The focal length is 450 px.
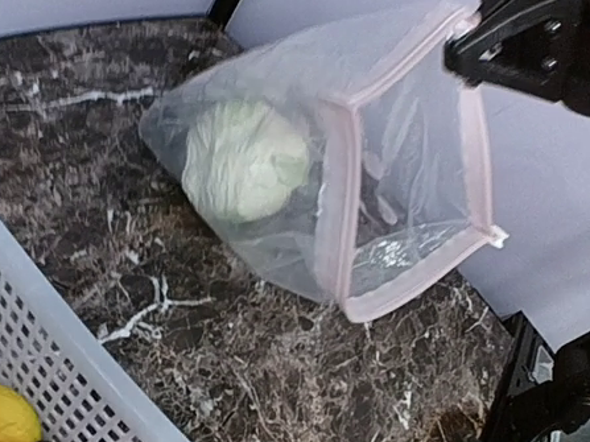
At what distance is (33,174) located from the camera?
34.9 cm

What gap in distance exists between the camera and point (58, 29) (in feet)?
1.68

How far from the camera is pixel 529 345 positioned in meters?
0.62

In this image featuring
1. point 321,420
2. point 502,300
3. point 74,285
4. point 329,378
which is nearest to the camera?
point 74,285

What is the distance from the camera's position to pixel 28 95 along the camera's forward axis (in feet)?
1.30

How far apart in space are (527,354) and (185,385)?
52.8cm

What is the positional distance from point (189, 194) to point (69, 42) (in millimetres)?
274

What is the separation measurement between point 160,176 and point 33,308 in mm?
252

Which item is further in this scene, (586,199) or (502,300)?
(502,300)

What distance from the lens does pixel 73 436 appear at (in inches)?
8.42

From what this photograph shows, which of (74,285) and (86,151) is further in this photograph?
(86,151)

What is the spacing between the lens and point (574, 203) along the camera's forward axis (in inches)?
22.82

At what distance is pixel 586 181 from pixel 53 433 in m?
0.68

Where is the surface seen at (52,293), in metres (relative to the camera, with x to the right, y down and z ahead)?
(-0.118, 0.036, 0.198)

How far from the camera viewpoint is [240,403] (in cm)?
33.2

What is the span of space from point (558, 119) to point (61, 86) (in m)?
0.63

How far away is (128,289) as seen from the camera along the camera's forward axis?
0.34 metres

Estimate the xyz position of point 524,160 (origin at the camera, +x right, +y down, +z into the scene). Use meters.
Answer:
(0.336, -0.088, 0.600)

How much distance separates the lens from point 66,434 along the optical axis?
219 millimetres

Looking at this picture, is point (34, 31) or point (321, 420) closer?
point (321, 420)

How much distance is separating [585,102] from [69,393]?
1.046 ft

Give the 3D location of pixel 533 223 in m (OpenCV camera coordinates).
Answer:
(0.363, 0.003, 0.624)

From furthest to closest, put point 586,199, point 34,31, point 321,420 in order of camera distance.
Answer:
point 586,199 → point 34,31 → point 321,420
